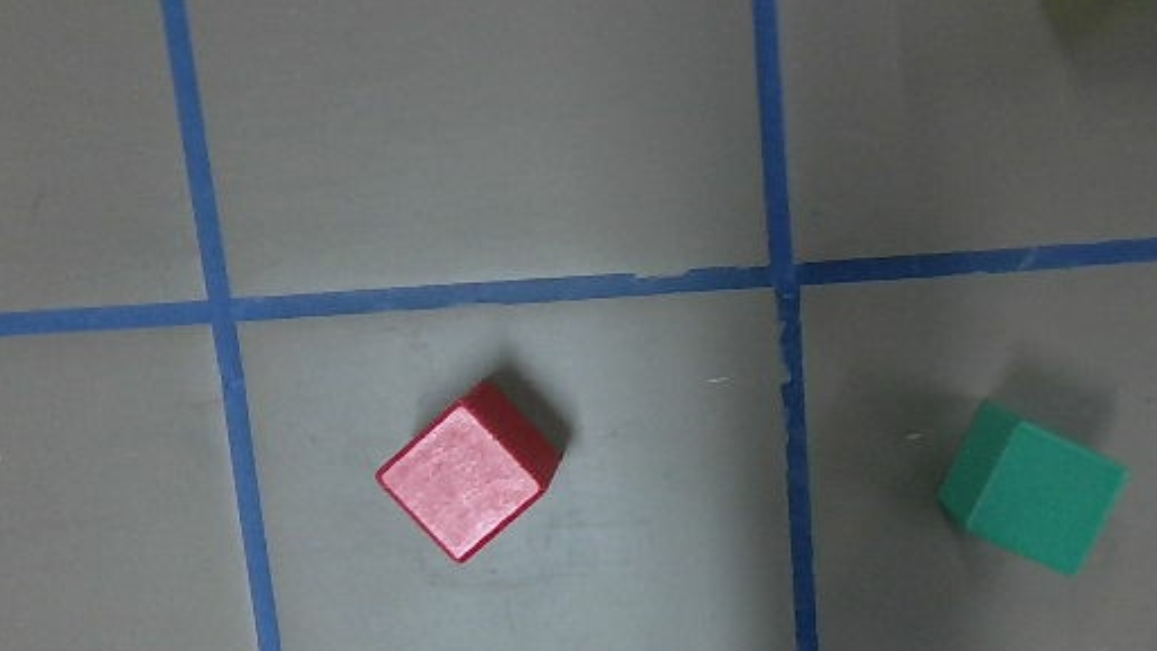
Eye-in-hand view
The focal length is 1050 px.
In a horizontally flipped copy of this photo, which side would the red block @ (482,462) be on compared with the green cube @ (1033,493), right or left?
right
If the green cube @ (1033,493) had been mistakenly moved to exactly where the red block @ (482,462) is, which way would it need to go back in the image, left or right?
right
